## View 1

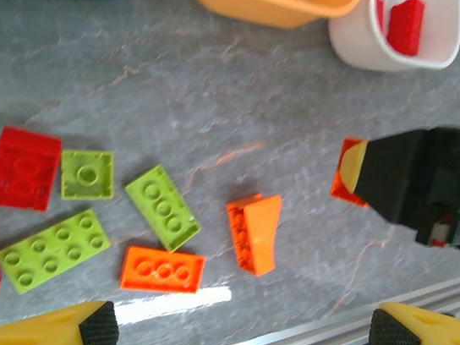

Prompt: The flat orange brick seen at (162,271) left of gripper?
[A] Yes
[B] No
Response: A

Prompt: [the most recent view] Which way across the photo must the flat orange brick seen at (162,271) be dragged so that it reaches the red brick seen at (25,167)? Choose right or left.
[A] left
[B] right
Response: A

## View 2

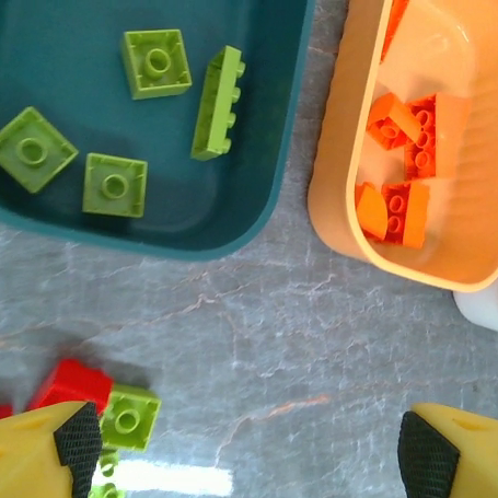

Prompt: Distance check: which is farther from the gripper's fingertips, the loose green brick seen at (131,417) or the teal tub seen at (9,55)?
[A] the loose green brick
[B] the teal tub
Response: B

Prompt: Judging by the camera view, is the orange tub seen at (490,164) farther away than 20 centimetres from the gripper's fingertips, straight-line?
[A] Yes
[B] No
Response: A

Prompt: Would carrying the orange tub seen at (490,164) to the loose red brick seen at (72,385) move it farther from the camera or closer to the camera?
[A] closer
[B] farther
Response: A

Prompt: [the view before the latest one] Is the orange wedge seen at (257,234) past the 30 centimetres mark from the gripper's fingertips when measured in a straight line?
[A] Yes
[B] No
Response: B

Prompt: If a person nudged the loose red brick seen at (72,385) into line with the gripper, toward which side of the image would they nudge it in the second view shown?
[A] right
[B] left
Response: A

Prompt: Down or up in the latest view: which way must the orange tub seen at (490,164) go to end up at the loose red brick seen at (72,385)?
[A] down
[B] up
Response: A

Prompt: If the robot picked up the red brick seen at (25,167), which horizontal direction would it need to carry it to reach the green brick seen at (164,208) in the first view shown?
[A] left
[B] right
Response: B

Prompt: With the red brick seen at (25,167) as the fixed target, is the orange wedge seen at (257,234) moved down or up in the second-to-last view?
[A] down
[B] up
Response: B

